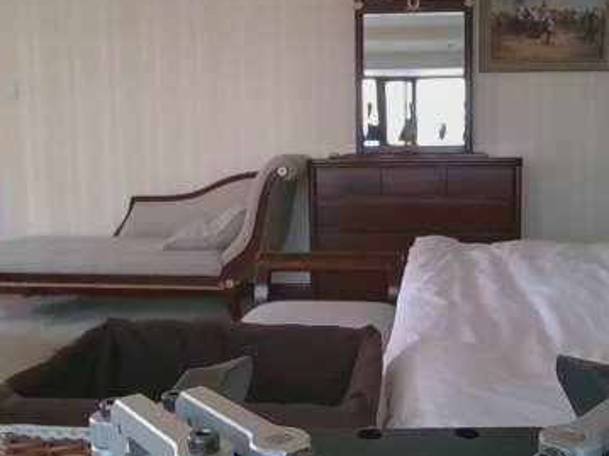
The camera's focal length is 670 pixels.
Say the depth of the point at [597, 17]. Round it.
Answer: Looks like 362 cm.
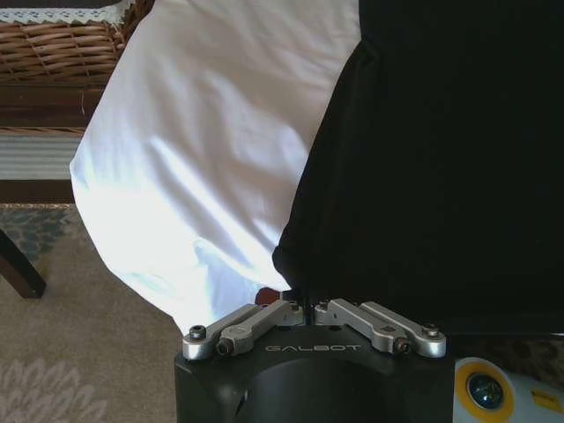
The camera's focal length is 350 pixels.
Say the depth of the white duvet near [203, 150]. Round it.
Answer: Looks like 27 cm.
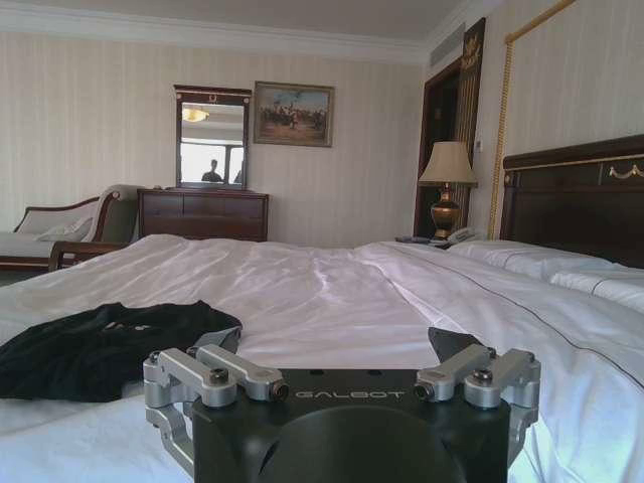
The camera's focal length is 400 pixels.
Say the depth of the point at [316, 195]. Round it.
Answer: Looks like 396 cm.
